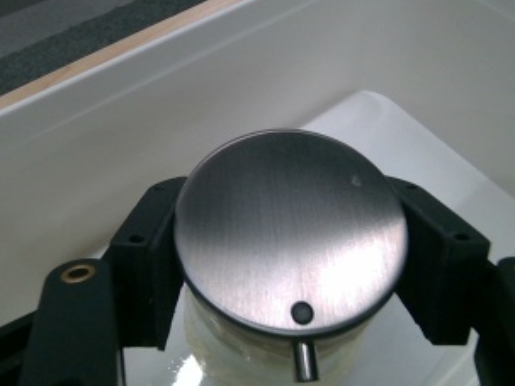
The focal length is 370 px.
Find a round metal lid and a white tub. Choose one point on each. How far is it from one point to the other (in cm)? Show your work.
Round metal lid: at (291, 244), depth ≈ 7.4 cm
White tub: at (9, 199), depth ≈ 14.2 cm
Difference in the image plane ≈ 10.1 cm
Depth difference = 14.2 − 7.4 = 6.8 cm
Distance = √(difference in the image plane² + depth difference²) = √(10.1² + 6.8²) = 12.2 cm
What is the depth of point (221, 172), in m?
0.085
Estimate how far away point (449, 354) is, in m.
0.169
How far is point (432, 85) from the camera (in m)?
0.214
